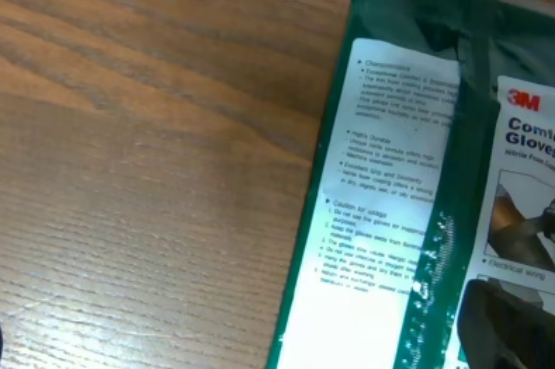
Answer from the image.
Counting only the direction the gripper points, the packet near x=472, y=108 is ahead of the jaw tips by 0.129 meters.
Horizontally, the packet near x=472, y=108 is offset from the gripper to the right.
